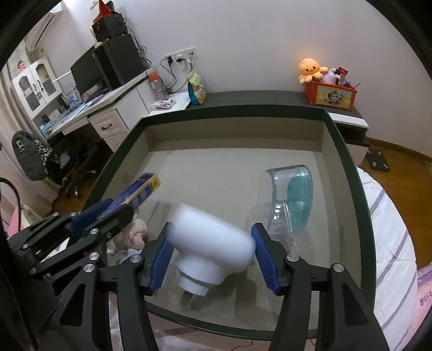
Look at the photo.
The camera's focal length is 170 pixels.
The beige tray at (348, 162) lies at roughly 0.113 m from the camera.
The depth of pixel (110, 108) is 0.742 m.
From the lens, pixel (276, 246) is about 0.086 m away.
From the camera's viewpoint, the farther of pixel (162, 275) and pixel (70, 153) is pixel (70, 153).
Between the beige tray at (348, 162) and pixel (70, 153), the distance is 1.882 m.
